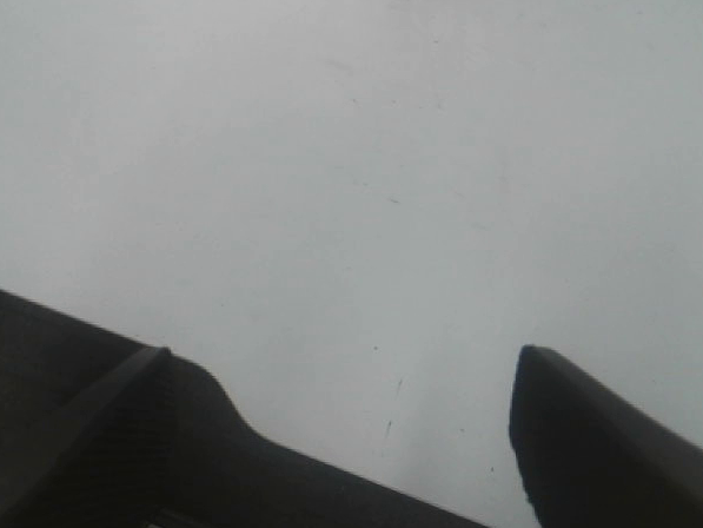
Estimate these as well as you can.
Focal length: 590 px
Operator: At what distance from the camera does the surface at (186, 272) appear?
Robot: 14.6 inches
Operator: At what distance from the camera does the surface at (246, 224) appear?
Robot: 14.9 inches
Operator: At what distance from the camera does the surface at (477, 78) appear?
Robot: 16.2 inches
Operator: At what distance from the camera does the surface at (42, 143) appear?
Robot: 15.7 inches
Operator: At what distance from the camera does the surface at (395, 322) appear?
Robot: 14.2 inches
Operator: At what distance from the camera does the surface at (526, 54) appear?
Robot: 16.4 inches
Operator: Find out if the surface at (58, 33) is farther than 20 inches from the camera
Robot: no
